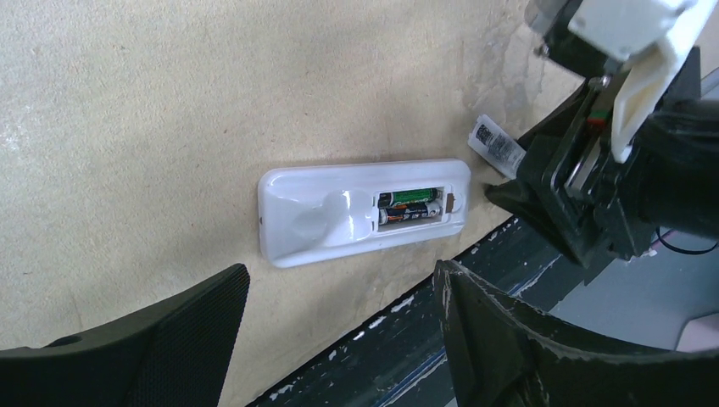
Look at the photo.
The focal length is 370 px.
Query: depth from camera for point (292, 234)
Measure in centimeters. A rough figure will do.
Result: 17 centimeters
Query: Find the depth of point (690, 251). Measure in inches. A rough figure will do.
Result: 19 inches
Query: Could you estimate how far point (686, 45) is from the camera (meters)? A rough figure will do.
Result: 0.10 meters
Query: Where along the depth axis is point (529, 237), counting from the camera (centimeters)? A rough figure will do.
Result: 30 centimeters
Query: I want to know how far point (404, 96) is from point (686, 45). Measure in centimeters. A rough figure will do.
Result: 13 centimeters
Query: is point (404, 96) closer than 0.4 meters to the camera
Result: Yes
